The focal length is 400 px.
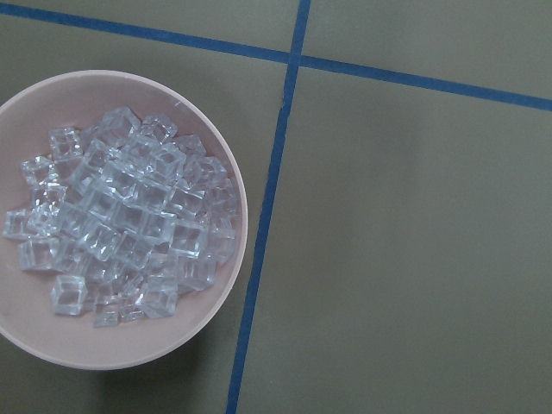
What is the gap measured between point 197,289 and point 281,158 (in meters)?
0.14

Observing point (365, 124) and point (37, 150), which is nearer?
point (37, 150)

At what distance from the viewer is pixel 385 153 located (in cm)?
36.4

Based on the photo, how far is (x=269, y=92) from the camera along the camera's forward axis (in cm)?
36.3

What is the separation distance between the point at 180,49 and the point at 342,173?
186 millimetres

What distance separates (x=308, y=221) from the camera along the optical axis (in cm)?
36.4

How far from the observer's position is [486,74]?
0.36m

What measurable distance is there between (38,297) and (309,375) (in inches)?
9.36

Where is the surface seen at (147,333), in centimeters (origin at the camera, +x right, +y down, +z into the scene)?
(-9.9, 9.8, 30.5)

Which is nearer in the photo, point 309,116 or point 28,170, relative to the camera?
point 28,170

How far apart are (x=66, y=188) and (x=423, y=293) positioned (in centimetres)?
32.0

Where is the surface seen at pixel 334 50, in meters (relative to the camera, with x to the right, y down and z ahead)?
(0.052, -0.141, 0.363)

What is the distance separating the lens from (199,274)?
31.6 centimetres

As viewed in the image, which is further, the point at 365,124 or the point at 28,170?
the point at 365,124

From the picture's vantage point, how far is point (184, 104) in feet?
0.89

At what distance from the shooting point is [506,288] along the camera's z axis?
0.36m

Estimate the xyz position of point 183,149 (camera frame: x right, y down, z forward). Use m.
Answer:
(-0.073, -0.044, 0.312)

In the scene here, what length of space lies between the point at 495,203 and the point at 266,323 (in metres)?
0.24

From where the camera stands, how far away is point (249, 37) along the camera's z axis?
14.28 inches

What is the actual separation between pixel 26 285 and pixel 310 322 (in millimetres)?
237

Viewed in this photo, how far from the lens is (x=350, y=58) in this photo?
363 millimetres
